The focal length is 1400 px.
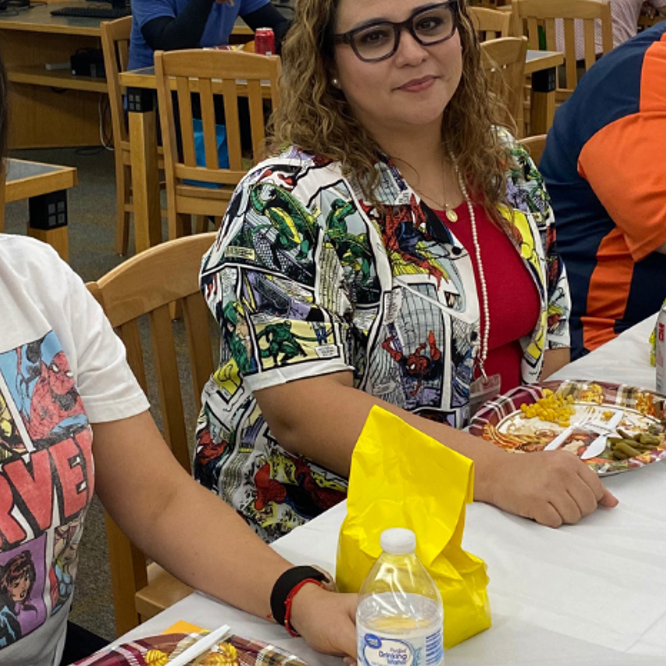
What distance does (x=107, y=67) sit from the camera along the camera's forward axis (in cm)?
491

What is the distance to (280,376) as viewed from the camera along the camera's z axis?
1.64 metres

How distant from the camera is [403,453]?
3.90ft

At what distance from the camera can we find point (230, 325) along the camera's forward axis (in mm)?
1678

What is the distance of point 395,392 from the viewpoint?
1790mm

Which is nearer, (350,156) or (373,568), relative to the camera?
(373,568)

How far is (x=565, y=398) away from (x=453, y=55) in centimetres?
47

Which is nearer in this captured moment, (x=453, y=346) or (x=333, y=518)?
(x=333, y=518)

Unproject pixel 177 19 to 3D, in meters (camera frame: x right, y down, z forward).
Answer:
(-0.52, -1.05, 4.64)

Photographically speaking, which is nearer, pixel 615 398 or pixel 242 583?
pixel 242 583

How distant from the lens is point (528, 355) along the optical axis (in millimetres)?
1927

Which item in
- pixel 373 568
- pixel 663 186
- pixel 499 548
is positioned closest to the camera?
pixel 373 568

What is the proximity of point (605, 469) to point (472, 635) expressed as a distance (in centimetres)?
36

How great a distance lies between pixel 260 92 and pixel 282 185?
214 centimetres

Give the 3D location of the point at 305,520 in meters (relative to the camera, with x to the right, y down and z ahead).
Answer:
(-0.04, 0.23, 1.77)

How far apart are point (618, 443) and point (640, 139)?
788mm

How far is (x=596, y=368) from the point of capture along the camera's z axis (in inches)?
73.4

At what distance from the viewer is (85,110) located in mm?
6716

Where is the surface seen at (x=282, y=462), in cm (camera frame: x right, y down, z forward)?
(-6, 16, 175)

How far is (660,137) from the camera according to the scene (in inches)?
86.4

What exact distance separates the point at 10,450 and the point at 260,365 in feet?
1.39

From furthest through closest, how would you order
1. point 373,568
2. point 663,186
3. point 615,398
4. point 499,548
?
point 663,186 → point 615,398 → point 499,548 → point 373,568

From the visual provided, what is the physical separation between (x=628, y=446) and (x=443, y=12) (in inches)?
23.7
